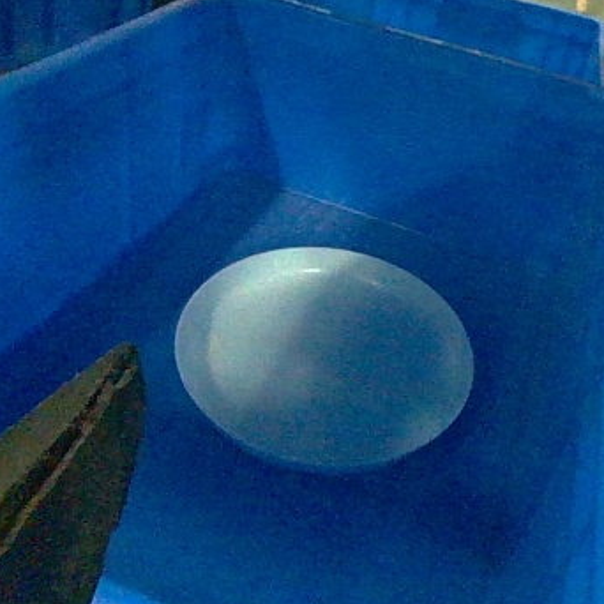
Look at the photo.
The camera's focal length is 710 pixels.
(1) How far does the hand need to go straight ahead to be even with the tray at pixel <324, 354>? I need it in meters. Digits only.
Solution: 0.277
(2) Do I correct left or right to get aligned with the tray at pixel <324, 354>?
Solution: left
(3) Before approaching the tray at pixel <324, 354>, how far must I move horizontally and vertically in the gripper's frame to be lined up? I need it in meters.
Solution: left by 0.045, then down by 0.242
